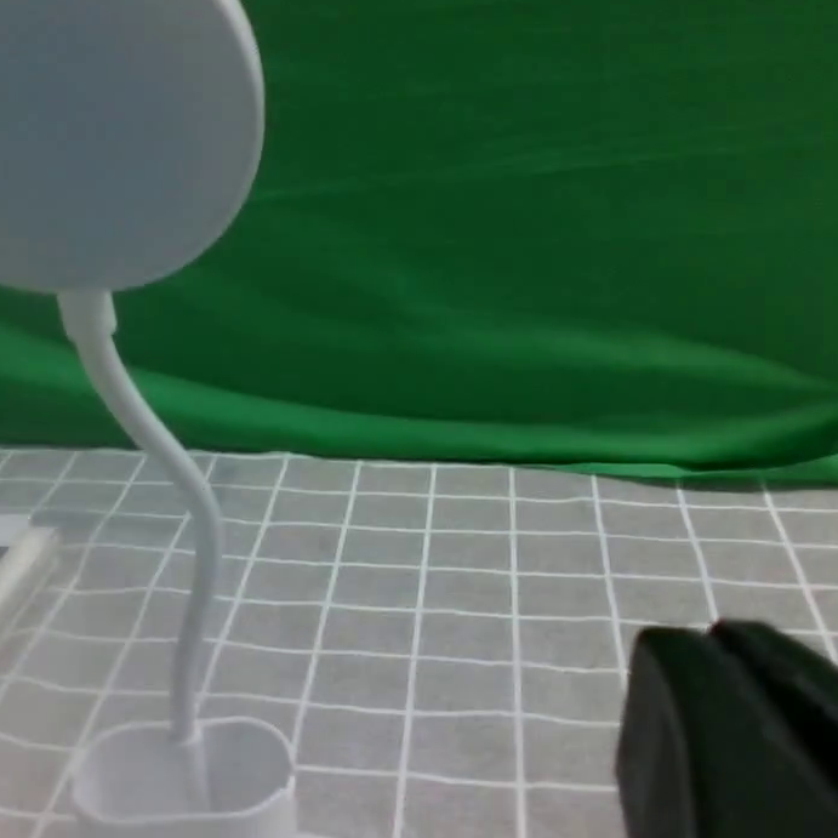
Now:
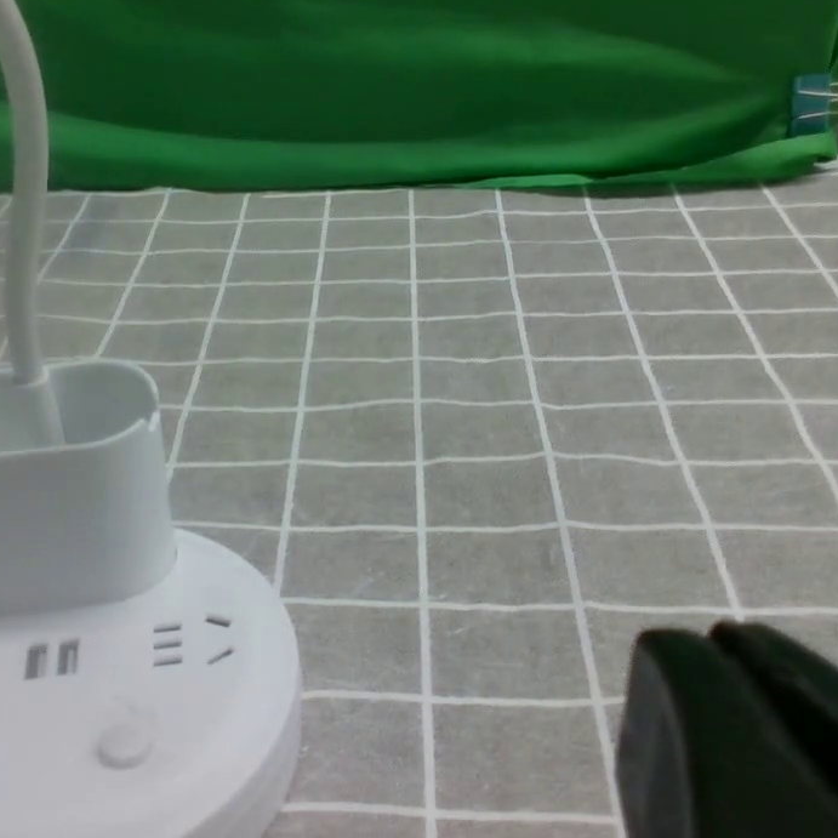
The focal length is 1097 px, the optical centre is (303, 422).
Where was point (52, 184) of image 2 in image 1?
[188, 450]
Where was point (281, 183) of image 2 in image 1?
[391, 454]
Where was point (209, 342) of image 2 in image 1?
[324, 629]
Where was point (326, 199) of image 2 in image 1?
[432, 472]
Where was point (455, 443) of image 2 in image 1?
[555, 765]
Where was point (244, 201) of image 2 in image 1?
[356, 471]
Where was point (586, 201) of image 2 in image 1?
[679, 493]
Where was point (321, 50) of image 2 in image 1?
[433, 344]
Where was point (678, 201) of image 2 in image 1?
[767, 500]
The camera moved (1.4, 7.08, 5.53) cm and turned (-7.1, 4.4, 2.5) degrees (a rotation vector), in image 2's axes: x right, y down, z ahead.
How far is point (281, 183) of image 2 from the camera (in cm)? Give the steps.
Match in image 1: (391, 454)
Lens distortion: small
Corrected for the turn = (391, 454) rotated by (7.1, -4.4, -2.5) degrees = (305, 316)
Parallax in y = 316 - 183 = 133 px
Pixels from centre = 316 - 422 = -106 px
Depth = (focal length * move down - pixels from centre * move ahead) / parallax = (1097 * 7.08 - (-106) * 5.53) / 133 = (7766.76 - (-586.18)) / 133 = 8352.94 / 133 = 62.8 cm
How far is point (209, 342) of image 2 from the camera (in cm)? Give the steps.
Match in image 1: (324, 629)
Lens distortion: small
Corrected for the turn = (324, 629) rotated by (7.1, -4.4, -2.5) degrees = (246, 492)
Parallax in y = 492 - 342 = 150 px
Pixels from centre = 492 - 422 = 70 px
Depth = (focal length * move down - pixels from centre * move ahead) / parallax = (1097 * 7.08 - 70 * 5.53) / 150 = (7766.76 - 387.1) / 150 = 7379.66 / 150 = 49.2 cm
